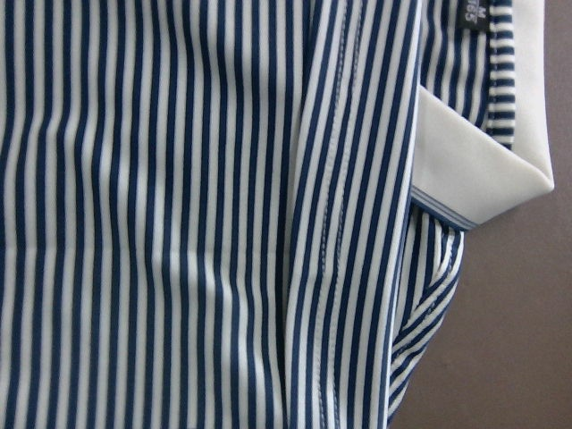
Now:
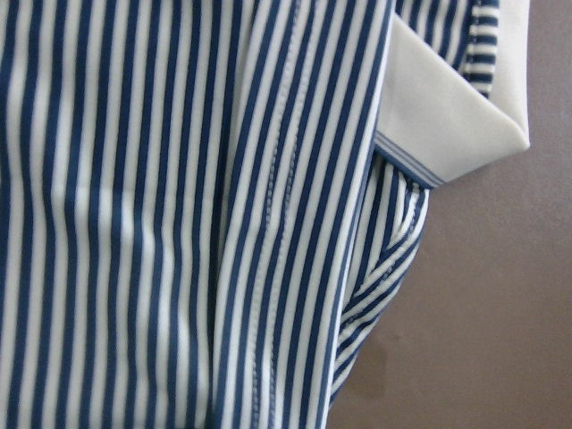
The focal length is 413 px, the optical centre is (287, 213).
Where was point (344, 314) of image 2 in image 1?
[395, 345]
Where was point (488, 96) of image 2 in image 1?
[510, 147]
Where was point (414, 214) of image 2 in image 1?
[451, 254]
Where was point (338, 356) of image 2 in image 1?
[391, 383]
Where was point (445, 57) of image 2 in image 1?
[468, 117]
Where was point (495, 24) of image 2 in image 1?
[512, 84]
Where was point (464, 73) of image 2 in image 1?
[487, 129]
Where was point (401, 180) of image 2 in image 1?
[437, 226]
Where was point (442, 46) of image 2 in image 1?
[465, 108]
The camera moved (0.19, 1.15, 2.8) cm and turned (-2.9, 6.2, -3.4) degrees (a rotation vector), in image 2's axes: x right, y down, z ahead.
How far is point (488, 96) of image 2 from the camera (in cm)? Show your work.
Same point in image 1: (510, 147)
Lens distortion: small
With the camera's turn undone = (510, 147) rotated by (2.9, -6.2, 3.4) degrees = (461, 141)
Disparity in y = 141 - 96 = 45 px
Pixels from centre = 141 - 213 = -72 px
Depth = (focal length × move down - pixels from centre × move ahead) / disparity = (413 × 1.15 - (-72) × 2.8) / 45 = (474.95 - (-201.6)) / 45 = 676.55 / 45 = 15.0 cm
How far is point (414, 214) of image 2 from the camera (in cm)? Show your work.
Same point in image 1: (451, 254)
Lens distortion: small
With the camera's turn undone = (451, 254) rotated by (2.9, -6.2, 3.4) degrees = (399, 240)
Disparity in y = 240 - 214 = 26 px
Pixels from centre = 240 - 213 = 27 px
Depth = (focal length × move down - pixels from centre × move ahead) / disparity = (413 × 1.15 - 27 × 2.8) / 26 = (474.95 - 75.6) / 26 = 399.35 / 26 = 15.4 cm
